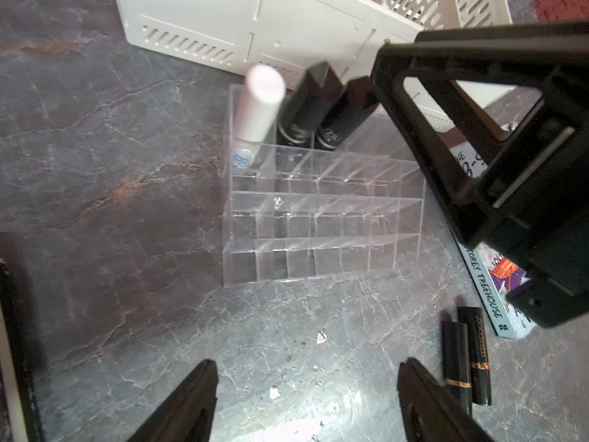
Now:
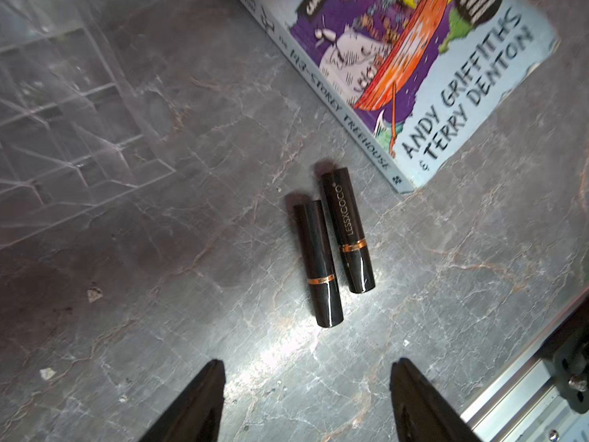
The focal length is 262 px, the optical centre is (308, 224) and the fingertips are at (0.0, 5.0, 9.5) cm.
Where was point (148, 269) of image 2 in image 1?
[355, 333]
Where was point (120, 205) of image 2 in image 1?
[352, 280]
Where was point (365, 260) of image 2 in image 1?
[487, 380]
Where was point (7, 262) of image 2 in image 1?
[282, 293]
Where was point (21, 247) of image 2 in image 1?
[292, 285]
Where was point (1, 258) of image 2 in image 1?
[279, 288]
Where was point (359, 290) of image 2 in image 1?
[480, 403]
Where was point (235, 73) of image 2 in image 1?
[425, 226]
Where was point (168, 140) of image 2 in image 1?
[385, 250]
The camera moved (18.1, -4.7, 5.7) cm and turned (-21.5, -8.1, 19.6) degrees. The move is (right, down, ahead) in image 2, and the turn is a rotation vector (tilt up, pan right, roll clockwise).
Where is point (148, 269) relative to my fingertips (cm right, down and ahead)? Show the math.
In image 1: (355, 333)
Lens distortion: small
Without the rotation = (355, 333) rotated by (21.5, 8.1, -19.6) degrees = (407, 206)
Shift in x = 407 − 148 = 259 px
Pixels from centre = 407 − 308 = 99 px
Depth = (focal length × move right − pixels from centre × move ahead) / shift = (262 × 18.1 − 99 × 5.7) / 259 = (4742.2 − 564.3) / 259 = 4177.9 / 259 = 16.1 cm
Right of the camera ≈ -9.8 cm
Down from the camera ≈ 2.6 cm
Offset = (right, down, depth) − fingertips = (-9.8, 2.6, 16.1) − (0.0, 5.0, 9.5) = (-9.8, -2.4, 6.6) cm
Would closing now pinch that exact spot? no
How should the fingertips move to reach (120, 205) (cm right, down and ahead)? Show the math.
In image 1: (352, 280)
Lens distortion: small
Without the rotation = (352, 280) rotated by (21.5, 8.1, -19.6) degrees = (391, 157)
Shift in x = 391 − 120 = 271 px
Pixels from centre = 391 − 308 = 83 px
Depth = (focal length × move right − pixels from centre × move ahead) / shift = (262 × 18.1 − 83 × 5.7) / 271 = (4742.2 − 473.1) / 271 = 4269.1 / 271 = 15.8 cm
Right of the camera ≈ -11.3 cm
Down from the camera ≈ -1.0 cm
Offset = (right, down, depth) − fingertips = (-11.3, -1.0, 15.8) − (0.0, 5.0, 9.5) = (-11.3, -6.0, 6.3) cm
Would closing now pinch that exact spot? no
